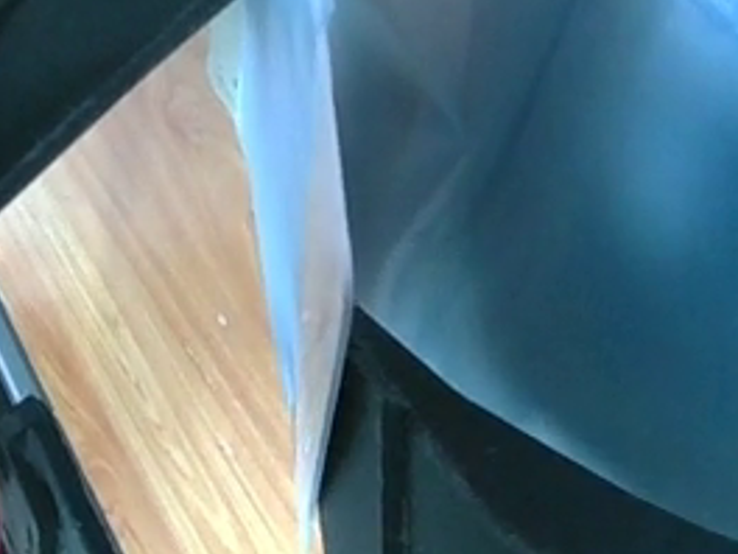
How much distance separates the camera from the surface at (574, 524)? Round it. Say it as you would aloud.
eight centimetres
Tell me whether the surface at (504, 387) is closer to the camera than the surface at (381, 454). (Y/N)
N
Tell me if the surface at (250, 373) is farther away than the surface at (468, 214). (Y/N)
Y
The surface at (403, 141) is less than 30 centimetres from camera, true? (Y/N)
Y
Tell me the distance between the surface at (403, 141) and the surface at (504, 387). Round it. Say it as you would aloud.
three centimetres
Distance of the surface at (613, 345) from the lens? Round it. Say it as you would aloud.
thirteen centimetres
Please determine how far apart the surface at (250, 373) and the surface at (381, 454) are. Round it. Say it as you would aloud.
fourteen centimetres
